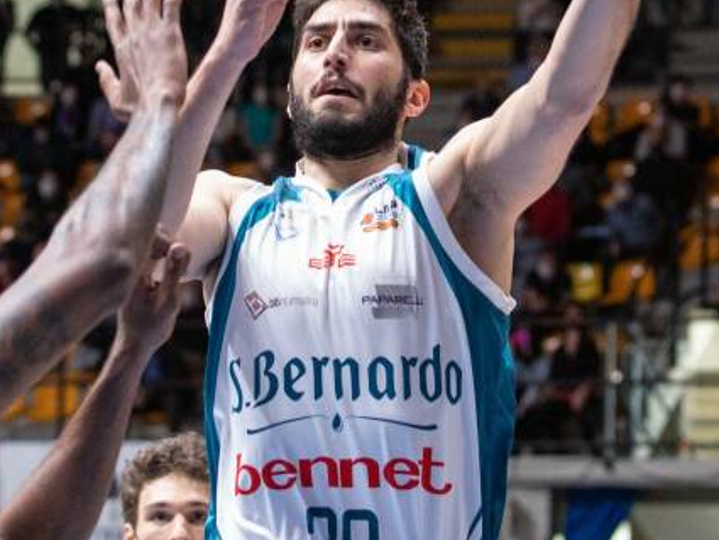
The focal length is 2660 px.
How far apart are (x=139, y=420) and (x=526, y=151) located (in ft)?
57.5

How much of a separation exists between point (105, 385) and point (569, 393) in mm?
17725

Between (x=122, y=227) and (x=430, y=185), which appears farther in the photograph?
(x=430, y=185)

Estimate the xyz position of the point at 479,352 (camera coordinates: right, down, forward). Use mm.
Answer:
(269, 186, 6004)

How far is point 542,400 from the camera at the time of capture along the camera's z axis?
22.4 metres

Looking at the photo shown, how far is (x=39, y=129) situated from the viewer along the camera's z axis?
2722 cm

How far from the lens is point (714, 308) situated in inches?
887

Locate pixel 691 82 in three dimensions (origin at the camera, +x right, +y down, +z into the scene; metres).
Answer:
(3.50, -1.99, 28.23)

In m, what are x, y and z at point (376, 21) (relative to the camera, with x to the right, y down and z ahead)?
(0.04, -0.57, 6.14)

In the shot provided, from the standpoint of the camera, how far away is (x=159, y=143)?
4.16 metres

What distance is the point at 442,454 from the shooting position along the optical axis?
592 cm

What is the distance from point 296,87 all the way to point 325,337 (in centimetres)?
65

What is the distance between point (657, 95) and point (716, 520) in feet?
14.7

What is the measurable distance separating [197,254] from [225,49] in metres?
0.82

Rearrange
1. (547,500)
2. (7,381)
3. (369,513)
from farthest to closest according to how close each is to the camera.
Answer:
(547,500) > (369,513) > (7,381)

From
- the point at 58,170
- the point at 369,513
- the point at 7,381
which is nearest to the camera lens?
the point at 7,381

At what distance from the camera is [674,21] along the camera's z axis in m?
29.1

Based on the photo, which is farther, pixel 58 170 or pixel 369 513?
pixel 58 170

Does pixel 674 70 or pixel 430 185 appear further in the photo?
pixel 674 70

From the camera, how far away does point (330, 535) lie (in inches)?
232

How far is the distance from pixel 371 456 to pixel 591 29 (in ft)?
3.45

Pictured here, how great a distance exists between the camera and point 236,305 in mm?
6076

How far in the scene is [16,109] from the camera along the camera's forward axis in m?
29.0
